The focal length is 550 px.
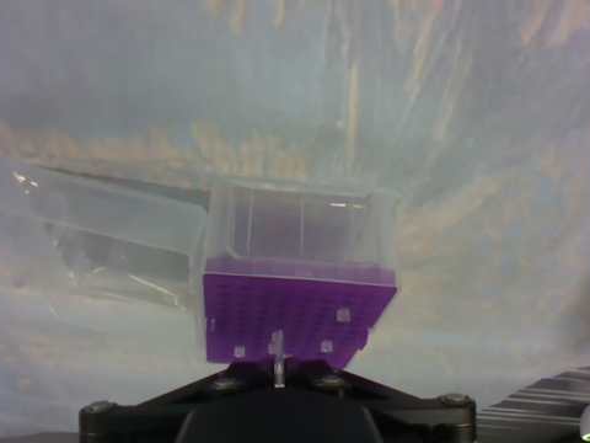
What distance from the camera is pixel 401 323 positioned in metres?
0.384

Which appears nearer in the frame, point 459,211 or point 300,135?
point 300,135

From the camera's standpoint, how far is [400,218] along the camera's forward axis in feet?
0.866

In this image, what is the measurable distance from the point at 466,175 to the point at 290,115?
8.1cm

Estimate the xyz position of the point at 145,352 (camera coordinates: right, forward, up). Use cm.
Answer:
(-12.0, 44.6, -10.5)

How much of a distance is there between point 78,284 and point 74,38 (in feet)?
0.647

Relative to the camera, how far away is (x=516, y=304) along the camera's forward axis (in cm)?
35.2

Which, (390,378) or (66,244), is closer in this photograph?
(66,244)

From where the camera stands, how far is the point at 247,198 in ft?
0.799

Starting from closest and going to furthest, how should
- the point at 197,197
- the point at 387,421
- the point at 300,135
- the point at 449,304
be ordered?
the point at 387,421, the point at 300,135, the point at 197,197, the point at 449,304

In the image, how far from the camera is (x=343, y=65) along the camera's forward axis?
0.595 feet

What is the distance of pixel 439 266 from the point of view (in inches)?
12.11

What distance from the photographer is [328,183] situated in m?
0.239

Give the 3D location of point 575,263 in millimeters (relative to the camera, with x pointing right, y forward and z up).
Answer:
(152, 303, -23)

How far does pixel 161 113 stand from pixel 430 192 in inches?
4.70

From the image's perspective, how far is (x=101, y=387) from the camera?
543 millimetres

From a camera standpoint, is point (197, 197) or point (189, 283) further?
point (189, 283)

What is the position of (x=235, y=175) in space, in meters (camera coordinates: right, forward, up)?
(-0.025, 0.235, 0.020)

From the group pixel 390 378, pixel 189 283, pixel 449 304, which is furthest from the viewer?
pixel 390 378

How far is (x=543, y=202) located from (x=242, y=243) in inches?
5.35

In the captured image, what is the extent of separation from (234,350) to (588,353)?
0.275 metres

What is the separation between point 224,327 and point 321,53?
14.4cm

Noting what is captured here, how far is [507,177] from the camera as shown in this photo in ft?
0.767
